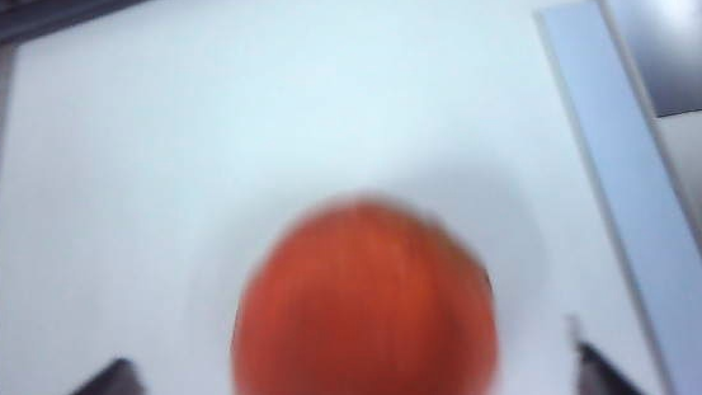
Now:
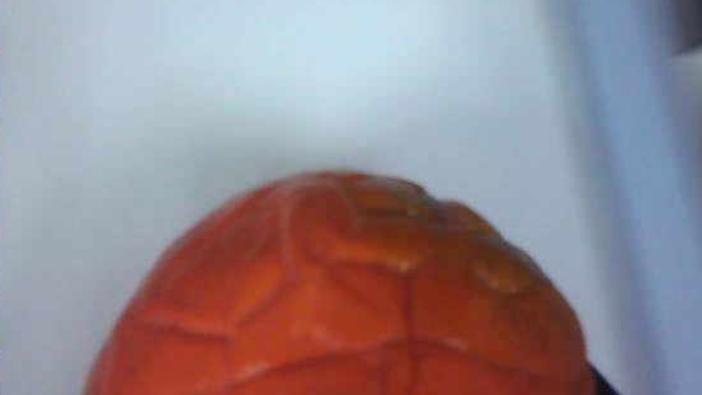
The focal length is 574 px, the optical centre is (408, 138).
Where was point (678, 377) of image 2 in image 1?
[672, 311]
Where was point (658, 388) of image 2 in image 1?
[658, 318]
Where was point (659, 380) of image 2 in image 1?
[658, 313]
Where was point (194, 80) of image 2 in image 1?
[339, 137]
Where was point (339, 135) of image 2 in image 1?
[430, 164]
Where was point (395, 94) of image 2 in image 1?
[465, 136]
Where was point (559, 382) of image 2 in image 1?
on the gripper
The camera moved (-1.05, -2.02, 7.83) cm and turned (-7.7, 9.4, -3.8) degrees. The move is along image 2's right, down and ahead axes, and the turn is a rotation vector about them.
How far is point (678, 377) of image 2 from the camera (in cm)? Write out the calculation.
Match in image 1: (672, 311)
Lens distortion: small
With the camera's turn undone = (672, 311) rotated by (7.7, -9.4, 3.8) degrees = (550, 235)
Disparity in y = 235 − 377 = -142 px
Pixels from centre = 235 − 138 = 97 px
Depth = (focal length × move down − pixels from centre × move ahead) / disparity = (574 × (-2.02) − 97 × 7.83) / (-142) = (-1159.48 − 759.51) / (-142) = -1918.99 / (-142) = 13.5 cm
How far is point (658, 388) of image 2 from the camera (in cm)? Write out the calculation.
Match in image 1: (658, 318)
Lens distortion: small
With the camera's turn undone = (658, 318) rotated by (7.7, -9.4, 3.8) degrees = (538, 241)
Disparity in y = 241 − 388 = -147 px
Pixels from centre = 241 − 138 = 103 px
Depth = (focal length × move down − pixels from centre × move ahead) / disparity = (574 × (-2.02) − 103 × 7.83) / (-147) = (-1159.48 − 806.49) / (-147) = -1965.97 / (-147) = 13.4 cm
